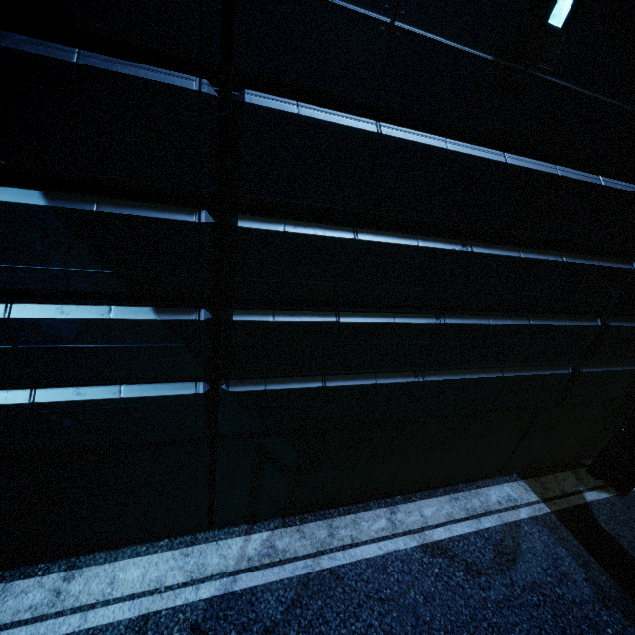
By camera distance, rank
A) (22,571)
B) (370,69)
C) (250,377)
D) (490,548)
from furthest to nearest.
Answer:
(490,548) > (22,571) > (250,377) > (370,69)

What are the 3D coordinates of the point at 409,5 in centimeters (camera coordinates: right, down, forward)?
(76, -257, 262)

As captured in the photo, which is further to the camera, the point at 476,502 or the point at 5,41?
the point at 476,502

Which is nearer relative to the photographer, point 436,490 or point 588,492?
point 436,490

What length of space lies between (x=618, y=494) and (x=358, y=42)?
10064 mm

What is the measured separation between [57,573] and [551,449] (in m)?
9.22

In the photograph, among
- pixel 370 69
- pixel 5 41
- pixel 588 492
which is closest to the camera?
pixel 5 41

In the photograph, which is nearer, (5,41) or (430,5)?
(5,41)

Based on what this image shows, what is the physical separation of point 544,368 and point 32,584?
8.06 metres

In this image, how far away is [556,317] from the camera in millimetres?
4805

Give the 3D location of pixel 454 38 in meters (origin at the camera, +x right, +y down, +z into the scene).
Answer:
(1.22, -2.48, 2.82)

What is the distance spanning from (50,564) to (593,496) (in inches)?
399

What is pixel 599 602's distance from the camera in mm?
5094

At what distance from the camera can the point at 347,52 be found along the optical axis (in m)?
2.64

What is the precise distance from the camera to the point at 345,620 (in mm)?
4367

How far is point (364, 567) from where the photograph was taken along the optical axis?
500cm

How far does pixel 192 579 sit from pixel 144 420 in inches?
109

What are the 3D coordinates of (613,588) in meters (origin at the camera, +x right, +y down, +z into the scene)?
(4.96, 4.55, 5.32)

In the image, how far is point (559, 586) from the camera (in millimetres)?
5207

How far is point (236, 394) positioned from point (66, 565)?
144 inches

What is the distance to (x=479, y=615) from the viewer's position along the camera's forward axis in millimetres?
4672

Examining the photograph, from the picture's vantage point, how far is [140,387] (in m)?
3.38

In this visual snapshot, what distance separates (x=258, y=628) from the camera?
4148 millimetres
